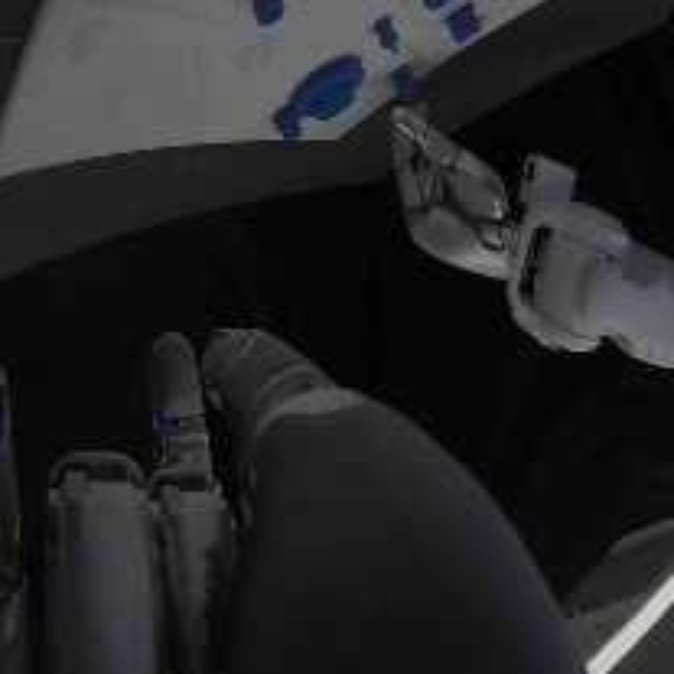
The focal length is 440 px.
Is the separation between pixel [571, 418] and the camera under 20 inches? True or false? False.
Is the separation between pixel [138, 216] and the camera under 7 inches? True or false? False.
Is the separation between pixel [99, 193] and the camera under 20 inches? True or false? True.
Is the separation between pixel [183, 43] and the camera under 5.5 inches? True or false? False.
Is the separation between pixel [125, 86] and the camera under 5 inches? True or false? False.
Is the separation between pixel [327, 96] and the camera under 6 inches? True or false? False.
